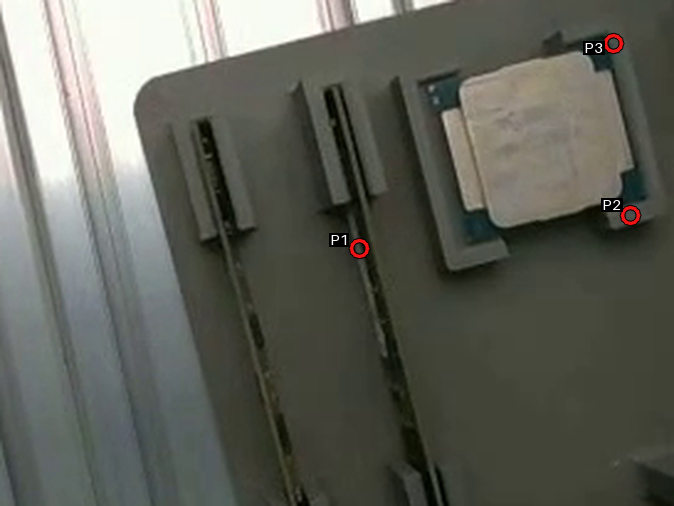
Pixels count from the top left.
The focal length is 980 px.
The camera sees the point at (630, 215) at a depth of 11 inches.
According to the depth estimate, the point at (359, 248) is 11 inches from the camera.
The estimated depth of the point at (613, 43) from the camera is 11 inches.
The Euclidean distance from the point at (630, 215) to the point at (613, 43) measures 2 inches.
